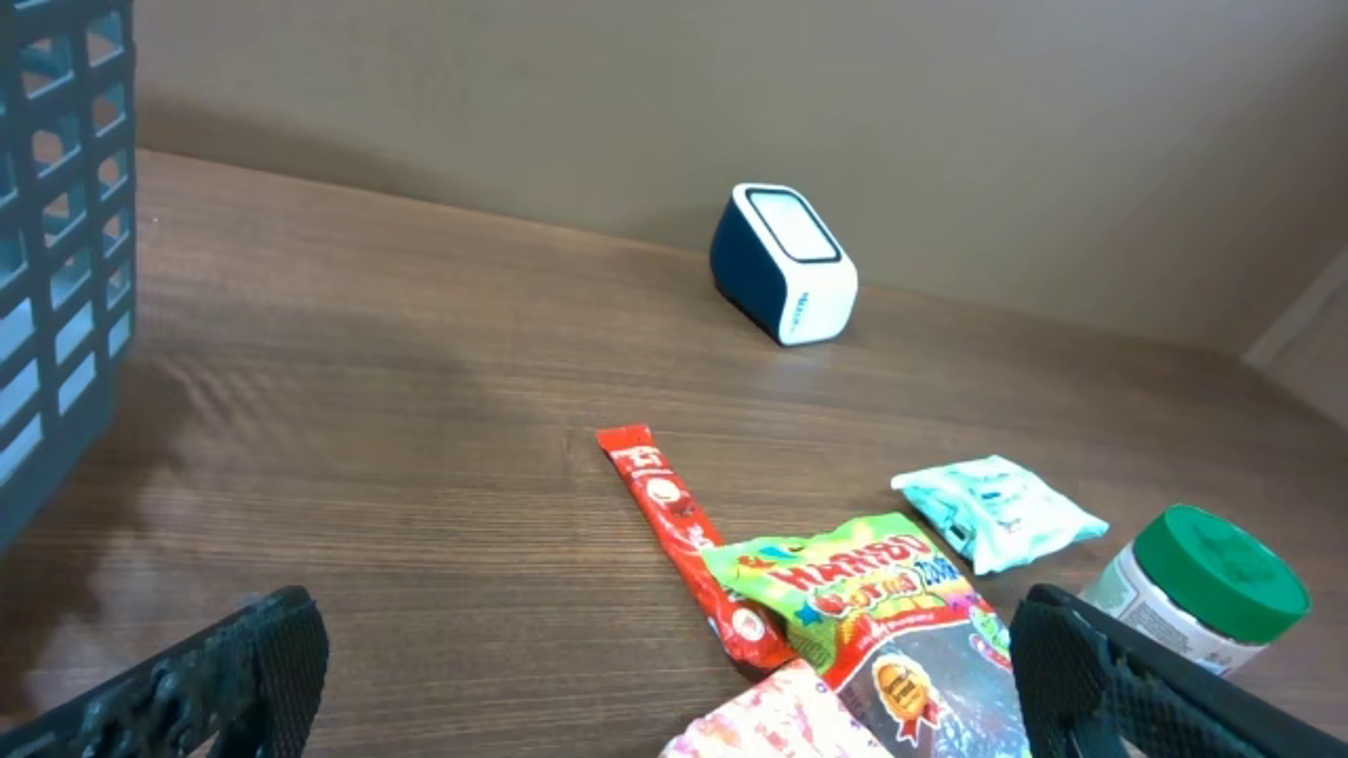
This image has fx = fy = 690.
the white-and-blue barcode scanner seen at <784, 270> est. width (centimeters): 14
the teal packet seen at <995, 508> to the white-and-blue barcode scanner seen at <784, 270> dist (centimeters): 23
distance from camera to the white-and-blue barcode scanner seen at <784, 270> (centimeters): 52
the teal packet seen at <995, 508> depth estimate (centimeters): 40
